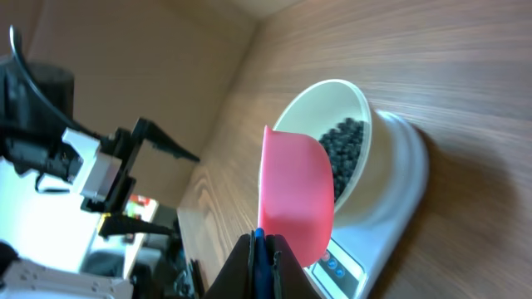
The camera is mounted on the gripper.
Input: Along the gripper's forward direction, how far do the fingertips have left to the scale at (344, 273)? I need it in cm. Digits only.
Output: 14
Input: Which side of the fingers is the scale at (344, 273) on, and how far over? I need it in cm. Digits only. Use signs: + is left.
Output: -9
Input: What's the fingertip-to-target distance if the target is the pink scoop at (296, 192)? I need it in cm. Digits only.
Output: 3
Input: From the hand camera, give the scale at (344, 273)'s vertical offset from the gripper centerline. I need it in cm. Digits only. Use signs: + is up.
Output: -17
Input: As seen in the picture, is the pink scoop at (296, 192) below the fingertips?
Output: no
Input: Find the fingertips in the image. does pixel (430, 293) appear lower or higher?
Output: lower
